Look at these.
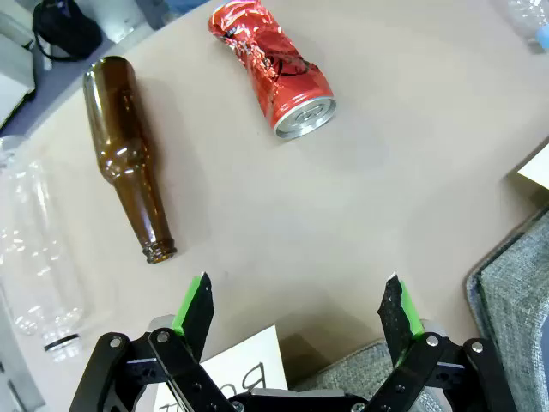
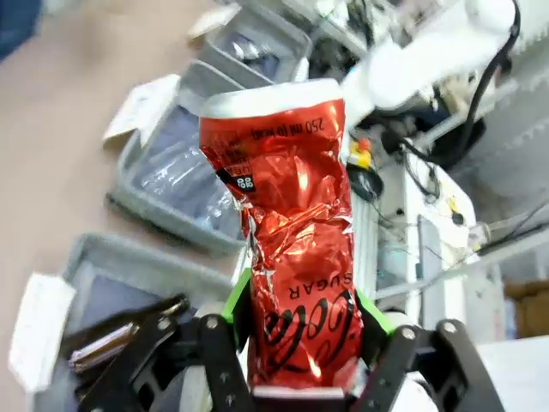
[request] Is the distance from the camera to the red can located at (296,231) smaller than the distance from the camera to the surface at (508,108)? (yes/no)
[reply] yes
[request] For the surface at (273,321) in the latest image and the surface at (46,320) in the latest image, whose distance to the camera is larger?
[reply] the surface at (46,320) in the latest image
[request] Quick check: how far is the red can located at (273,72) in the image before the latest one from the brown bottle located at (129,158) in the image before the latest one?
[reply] 4.9in
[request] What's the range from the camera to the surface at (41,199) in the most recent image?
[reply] 14.1in
